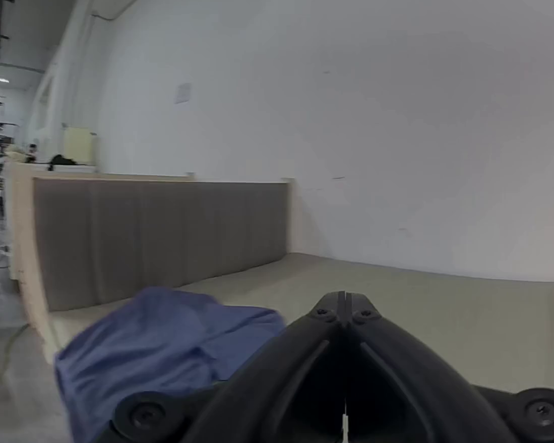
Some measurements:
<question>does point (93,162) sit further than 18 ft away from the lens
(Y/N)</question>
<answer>N</answer>
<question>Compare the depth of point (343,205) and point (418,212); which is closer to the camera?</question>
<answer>point (418,212)</answer>
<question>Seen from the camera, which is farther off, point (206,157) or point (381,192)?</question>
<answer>point (206,157)</answer>
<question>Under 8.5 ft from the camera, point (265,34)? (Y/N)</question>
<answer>Y</answer>
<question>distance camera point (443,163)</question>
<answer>3.4 ft</answer>
